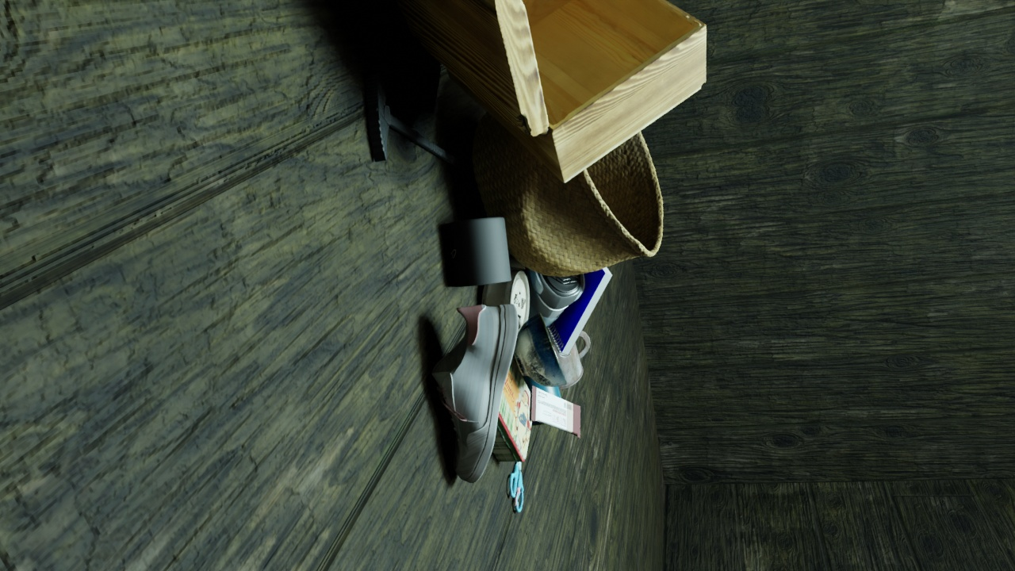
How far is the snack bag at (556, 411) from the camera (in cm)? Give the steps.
Opposite edges: (533, 386), (580, 436)
True span across the view ≈ 11.3 cm
Span in the image = √((580 - 533)² + (436 - 386)²) = 69 px
Focal length ≈ 730 px
Distance = focal length × true span / span in the image = 730 × 11.3 / 69 = 119.6 cm
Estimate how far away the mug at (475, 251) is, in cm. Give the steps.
Opposite edges: (441, 251), (508, 251)
True span across the view ≈ 9.3 cm
Span in the image = 508 - 441 = 67 px
Distance = focal length × true span / span in the image = 730 × 9.3 / 67 = 101.3 cm
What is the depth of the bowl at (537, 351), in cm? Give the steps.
Opposite edges: (531, 317), (559, 386)
True span across the view ≈ 11.2 cm
Span in the image = √((559 - 531)² + (386 - 317)²) = 74 px
Distance = focal length × true span / span in the image = 730 × 11.2 / 74 = 110.5 cm
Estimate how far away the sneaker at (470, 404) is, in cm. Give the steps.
Opposite edges: (503, 304), (465, 481)
True span across the view ≈ 22.5 cm
Span in the image = √((503 - 465)² + (481 - 304)²) = 181 px
Distance = focal length × true span / span in the image = 730 × 22.5 / 181 = 90.7 cm
